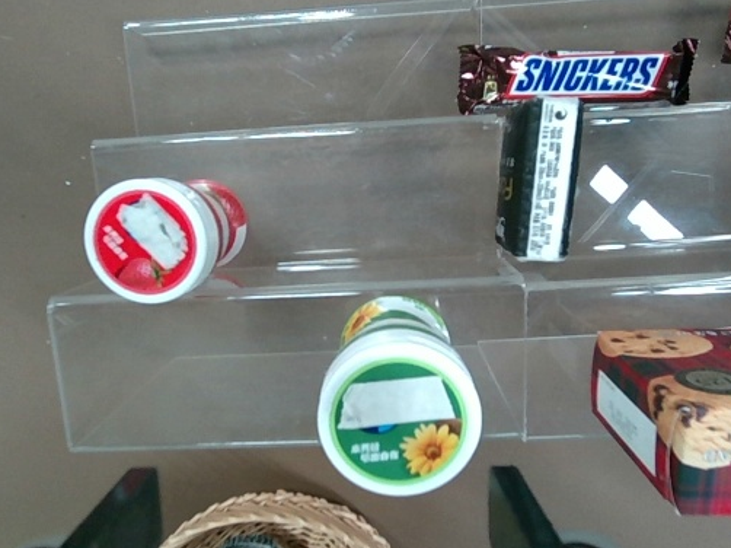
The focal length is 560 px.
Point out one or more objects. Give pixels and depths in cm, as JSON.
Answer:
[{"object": "cookie box", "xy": [712, 416], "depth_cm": 18.1}, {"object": "red-lidded bottle", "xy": [155, 239], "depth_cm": 24.1}, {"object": "green gum", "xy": [398, 410], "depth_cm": 18.4}]

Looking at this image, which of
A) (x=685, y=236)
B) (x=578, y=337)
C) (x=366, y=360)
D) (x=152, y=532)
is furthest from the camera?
(x=685, y=236)

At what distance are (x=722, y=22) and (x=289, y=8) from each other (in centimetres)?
29.3

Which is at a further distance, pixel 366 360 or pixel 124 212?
pixel 124 212

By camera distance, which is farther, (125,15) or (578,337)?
(125,15)

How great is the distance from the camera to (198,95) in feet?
1.298

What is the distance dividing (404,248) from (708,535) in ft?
1.141

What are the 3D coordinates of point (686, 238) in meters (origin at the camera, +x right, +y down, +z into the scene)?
(0.206, -0.023, 0.360)

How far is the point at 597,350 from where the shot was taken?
255 mm

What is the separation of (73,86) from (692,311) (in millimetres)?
415

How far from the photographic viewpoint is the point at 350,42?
0.386 metres

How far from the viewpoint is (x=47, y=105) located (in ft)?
1.314

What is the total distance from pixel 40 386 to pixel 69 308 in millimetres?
215

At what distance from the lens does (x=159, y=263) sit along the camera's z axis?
243 millimetres

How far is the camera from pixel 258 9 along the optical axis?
385mm

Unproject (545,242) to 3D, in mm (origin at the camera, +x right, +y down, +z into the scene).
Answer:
(85, -15, 265)

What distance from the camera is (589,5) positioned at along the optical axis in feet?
1.239

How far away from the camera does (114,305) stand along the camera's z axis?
269 mm
